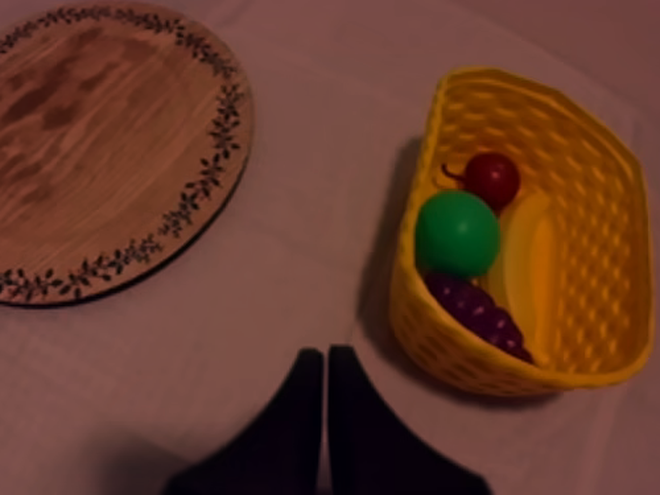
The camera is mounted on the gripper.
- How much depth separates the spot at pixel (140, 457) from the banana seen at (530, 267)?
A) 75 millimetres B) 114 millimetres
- B) 114 millimetres
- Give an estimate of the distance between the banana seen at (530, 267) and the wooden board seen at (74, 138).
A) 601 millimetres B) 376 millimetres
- B) 376 millimetres
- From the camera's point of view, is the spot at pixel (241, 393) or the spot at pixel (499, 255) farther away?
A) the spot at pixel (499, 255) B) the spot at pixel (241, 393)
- A) the spot at pixel (499, 255)
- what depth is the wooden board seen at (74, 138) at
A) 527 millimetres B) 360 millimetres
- B) 360 millimetres
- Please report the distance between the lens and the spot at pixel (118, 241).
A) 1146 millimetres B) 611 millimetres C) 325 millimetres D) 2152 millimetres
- C) 325 millimetres
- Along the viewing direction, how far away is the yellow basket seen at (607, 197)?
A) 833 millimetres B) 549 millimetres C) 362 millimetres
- C) 362 millimetres
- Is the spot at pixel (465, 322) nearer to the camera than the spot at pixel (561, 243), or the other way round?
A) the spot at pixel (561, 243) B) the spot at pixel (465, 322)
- B) the spot at pixel (465, 322)
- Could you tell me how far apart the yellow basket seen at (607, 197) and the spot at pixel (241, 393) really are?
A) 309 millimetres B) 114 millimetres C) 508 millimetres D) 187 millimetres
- A) 309 millimetres
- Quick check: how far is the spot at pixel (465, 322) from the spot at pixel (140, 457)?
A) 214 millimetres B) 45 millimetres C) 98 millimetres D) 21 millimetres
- A) 214 millimetres
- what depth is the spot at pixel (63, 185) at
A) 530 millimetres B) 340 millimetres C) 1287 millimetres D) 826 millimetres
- B) 340 millimetres
